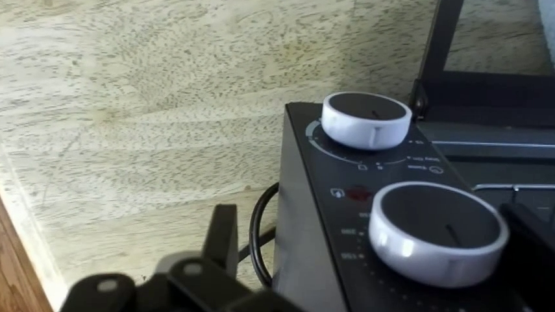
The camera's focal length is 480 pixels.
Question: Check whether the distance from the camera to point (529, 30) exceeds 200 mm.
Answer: yes

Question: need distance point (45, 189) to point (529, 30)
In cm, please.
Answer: About 31.4 cm, straight-line.

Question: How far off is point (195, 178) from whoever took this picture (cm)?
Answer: The camera is 30.5 cm from point (195, 178).

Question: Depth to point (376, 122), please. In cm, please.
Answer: Depth: 20.9 cm.

